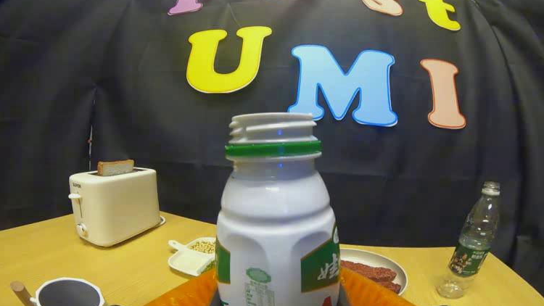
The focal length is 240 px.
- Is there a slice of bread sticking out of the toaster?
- Yes, a slice of bread is poking out of the top.
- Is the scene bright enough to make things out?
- Yes, the table and the objects on it are lit well enough to see clearly.
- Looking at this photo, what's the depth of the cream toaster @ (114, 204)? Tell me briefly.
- Close to 0.414 m.
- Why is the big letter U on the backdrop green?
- The big letter U is actually yellow, not green.
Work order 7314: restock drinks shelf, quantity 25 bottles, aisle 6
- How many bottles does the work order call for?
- 25 bottles
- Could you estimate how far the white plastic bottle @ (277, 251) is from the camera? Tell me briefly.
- It's 0.079 m away.
